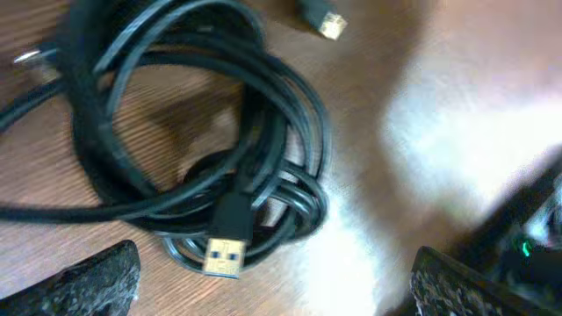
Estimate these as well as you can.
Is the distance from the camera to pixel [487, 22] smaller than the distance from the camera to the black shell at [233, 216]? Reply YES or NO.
NO
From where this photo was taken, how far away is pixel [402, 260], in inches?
about 9.9 inches
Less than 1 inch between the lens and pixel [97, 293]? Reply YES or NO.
NO
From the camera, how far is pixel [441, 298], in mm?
about 82 millimeters
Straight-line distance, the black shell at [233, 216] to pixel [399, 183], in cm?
about 16.6 centimeters
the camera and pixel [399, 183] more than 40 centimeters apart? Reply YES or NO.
NO
